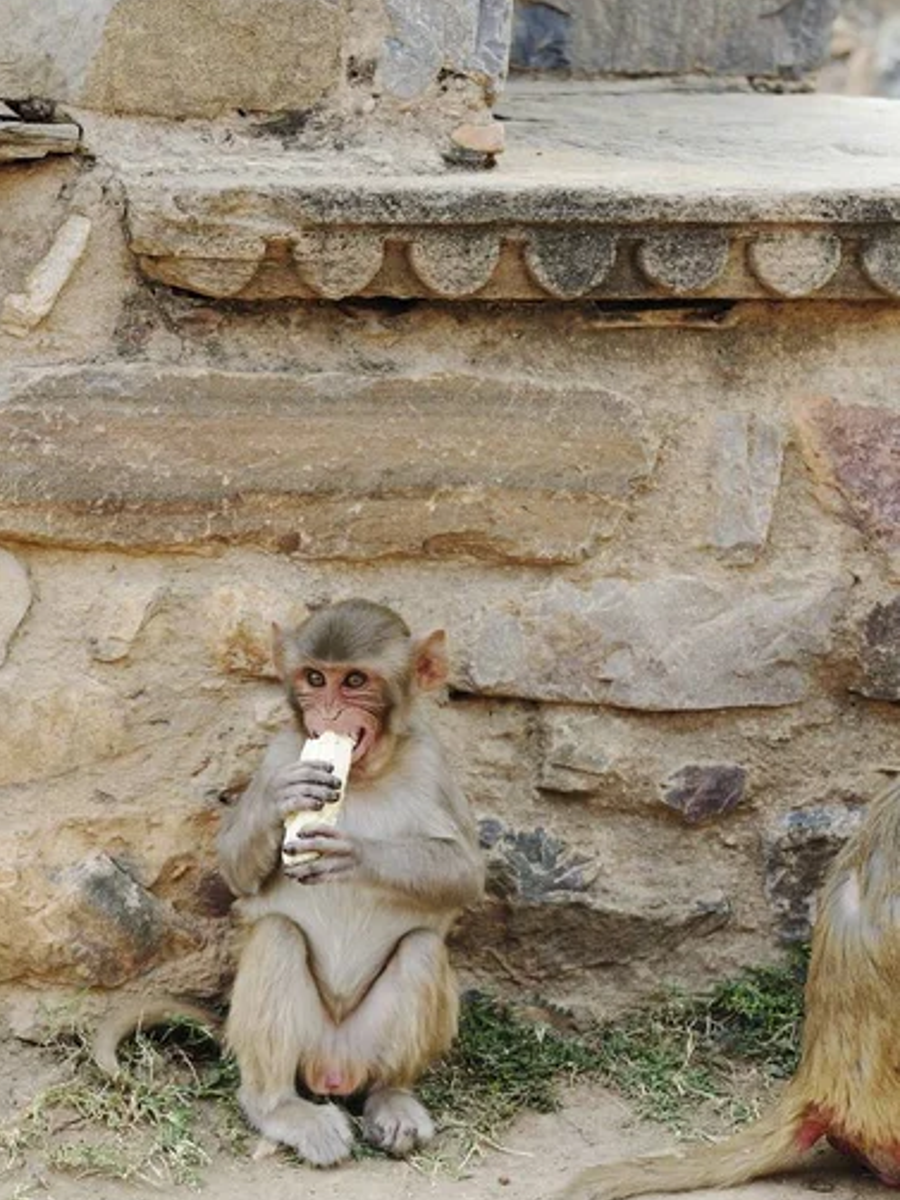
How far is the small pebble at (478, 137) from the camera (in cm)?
502.3
